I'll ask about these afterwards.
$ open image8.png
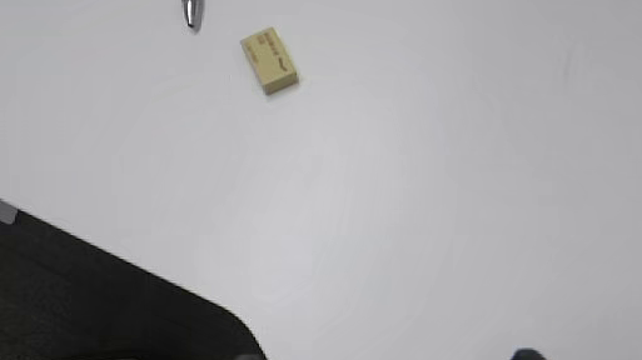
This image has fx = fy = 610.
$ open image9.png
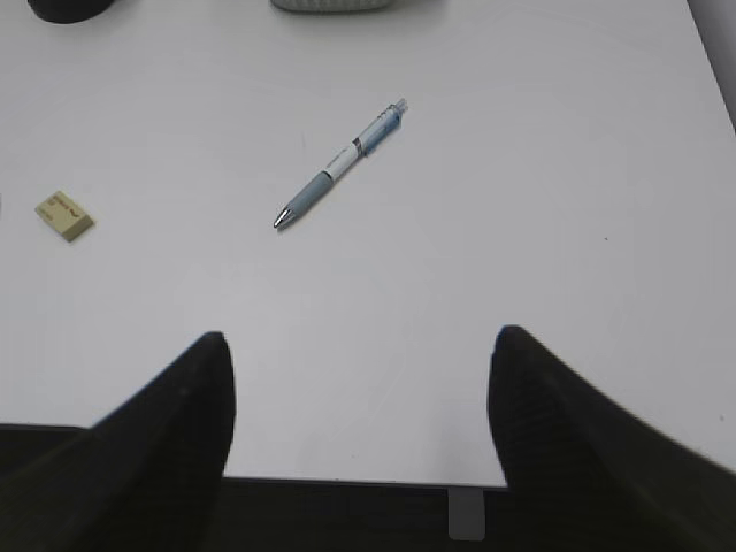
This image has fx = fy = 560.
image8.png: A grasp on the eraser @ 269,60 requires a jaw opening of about 2.1 centimetres.
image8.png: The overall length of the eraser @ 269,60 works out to 3.5 centimetres.
